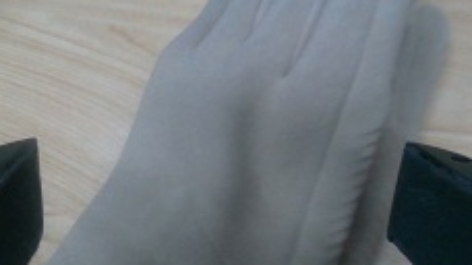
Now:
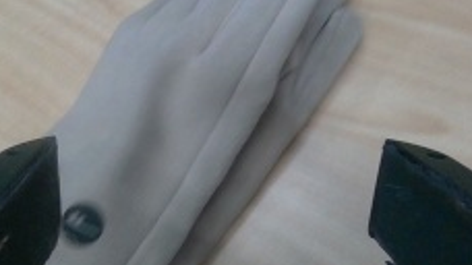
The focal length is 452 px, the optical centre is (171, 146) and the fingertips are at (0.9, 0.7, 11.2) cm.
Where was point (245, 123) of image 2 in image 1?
[361, 154]
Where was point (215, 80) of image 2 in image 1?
[314, 104]
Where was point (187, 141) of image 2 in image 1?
[291, 188]
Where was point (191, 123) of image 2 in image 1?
[289, 163]
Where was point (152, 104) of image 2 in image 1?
[235, 145]
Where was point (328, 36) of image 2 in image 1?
[414, 35]
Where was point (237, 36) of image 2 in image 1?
[331, 46]
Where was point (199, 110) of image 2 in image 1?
[300, 144]
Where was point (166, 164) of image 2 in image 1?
[269, 224]
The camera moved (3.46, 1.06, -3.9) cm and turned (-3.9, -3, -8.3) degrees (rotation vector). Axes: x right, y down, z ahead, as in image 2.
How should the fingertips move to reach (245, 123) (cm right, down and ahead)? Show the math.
Same point in image 1: (361, 154)
Lens distortion: small
Corrected for the turn = (361, 154) rotated by (3.9, 3, 8.3) degrees = (388, 153)
Disparity in x = 388 − 245 = 143 px
Pixels from centre = 388 − 171 = 217 px
Depth = (focal length × move right − pixels from centre × move ahead) / disparity = (452 × 3.46 − 217 × (-3.9)) / 143 = (1563.92 − (-846.3)) / 143 = 2410.22 / 143 = 16.9 cm
Right of the camera = (x − centre x) × depth / focal length = (245 − 171) × 16.9 / 452 = 2.8 cm
Down from the camera = (y − centre y) × depth / focal length = (123 − 146) × 16.9 / 452 = -0.9 cm
Offset = (right, down, depth) − fingertips = (2.8, -0.9, 16.9) − (0.9, 0.7, 11.2) = (1.9, -1.6, 5.7) cm
Would the fingertips close on that exact spot? no
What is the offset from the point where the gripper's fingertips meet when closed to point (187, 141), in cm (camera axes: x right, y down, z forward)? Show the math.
Same point in image 1: (291, 188)
Lens distortion: small
Corrected for the turn = (291, 188) rotated by (3.9, 3, 8.3) degrees = (311, 176)
Disparity in x = 311 − 187 = 124 px
Pixels from centre = 311 − 171 = 140 px
Depth = (focal length × move right − pixels from centre × move ahead) / disparity = (452 × 3.46 − 140 × (-3.9)) / 124 = (1563.92 − (-546)) / 124 = 2109.92 / 124 = 17.0 cm
Right of the camera = (x − centre x) × depth / focal length = (187 − 171) × 17.0 / 452 = 0.6 cm
Down from the camera = (y − centre y) × depth / focal length = (141 − 146) × 17.0 / 452 = -0.2 cm
Offset = (right, down, depth) − fingertips = (0.6, -0.2, 17.0) − (0.9, 0.7, 11.2) = (-0.3, -0.9, 5.8) cm
Would the fingertips close on that exact spot? no
